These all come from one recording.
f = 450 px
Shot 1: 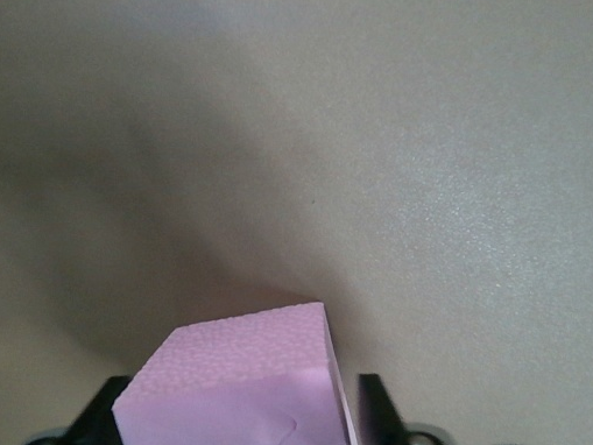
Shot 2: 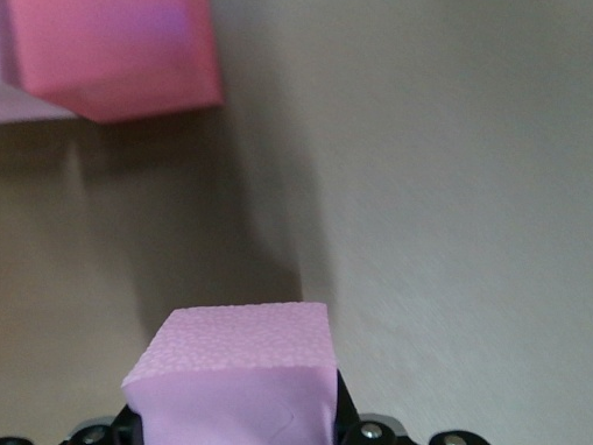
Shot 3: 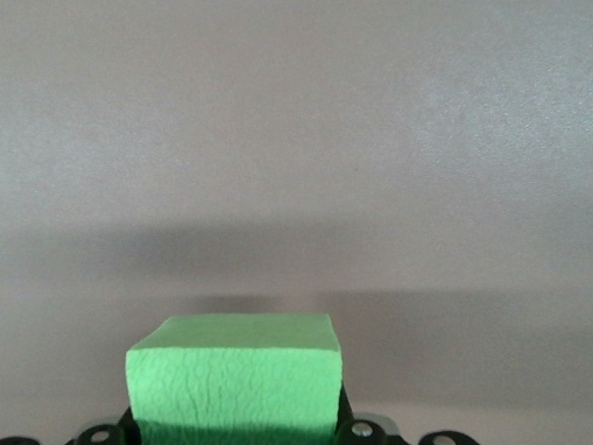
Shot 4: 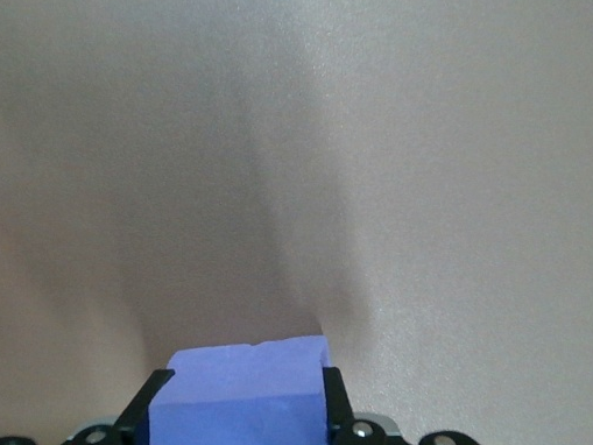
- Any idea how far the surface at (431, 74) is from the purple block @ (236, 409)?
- 14.5 cm
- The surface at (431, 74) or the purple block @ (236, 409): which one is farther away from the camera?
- the surface at (431, 74)
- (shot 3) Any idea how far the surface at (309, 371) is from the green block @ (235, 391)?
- 2.0 cm
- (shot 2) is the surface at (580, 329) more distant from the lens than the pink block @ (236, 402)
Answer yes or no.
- yes
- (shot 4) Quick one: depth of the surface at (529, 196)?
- 18.3 cm
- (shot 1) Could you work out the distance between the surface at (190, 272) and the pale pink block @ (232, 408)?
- 7.1 cm
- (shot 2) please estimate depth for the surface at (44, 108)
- 18.6 cm
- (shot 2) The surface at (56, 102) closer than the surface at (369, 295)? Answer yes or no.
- yes
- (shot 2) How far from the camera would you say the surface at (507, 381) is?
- 20.8 cm
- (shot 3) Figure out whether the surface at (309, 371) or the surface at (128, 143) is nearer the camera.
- the surface at (309, 371)
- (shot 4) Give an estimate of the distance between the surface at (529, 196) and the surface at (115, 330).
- 17.5 cm
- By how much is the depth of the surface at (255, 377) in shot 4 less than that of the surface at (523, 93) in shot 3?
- 9.0 cm
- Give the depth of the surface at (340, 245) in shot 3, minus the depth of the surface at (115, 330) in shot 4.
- 6.3 cm
